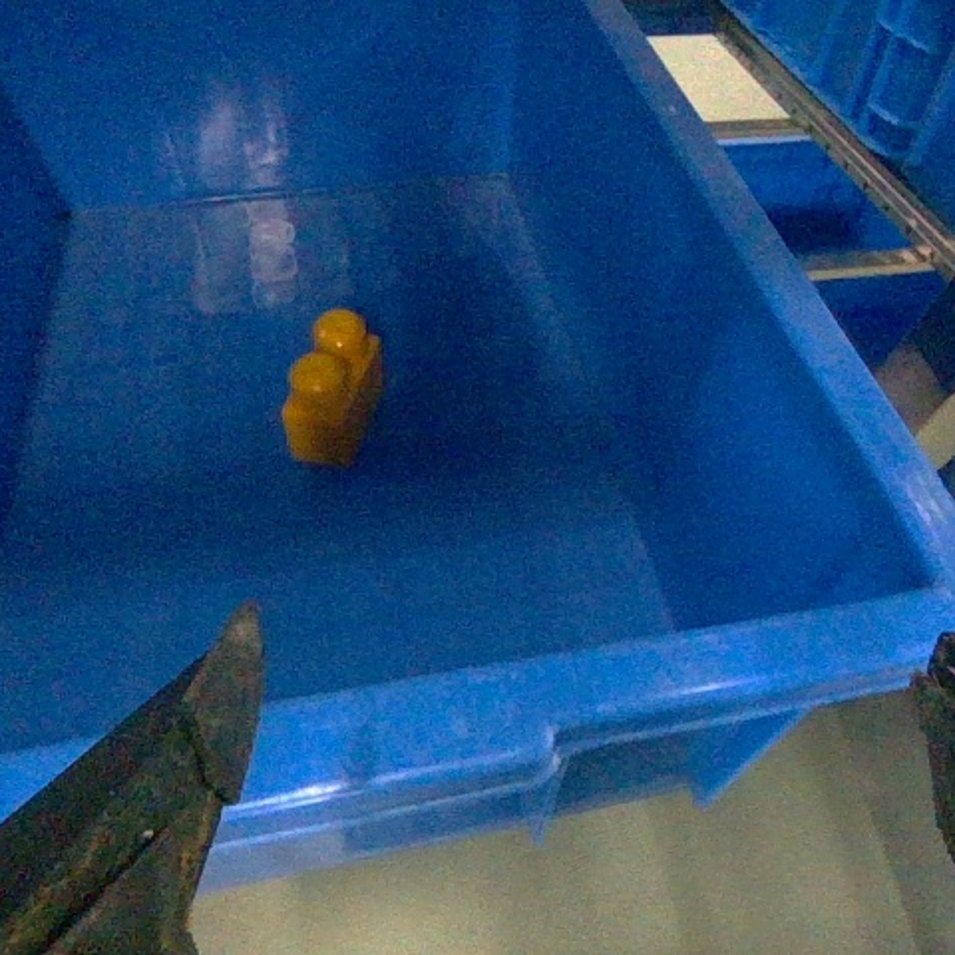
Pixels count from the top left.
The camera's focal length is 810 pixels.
L/R of the blue bin at (639, 526) w.r.t. gripper ... right
the blue bin at (639, 526) range from camera (mm) ... 406
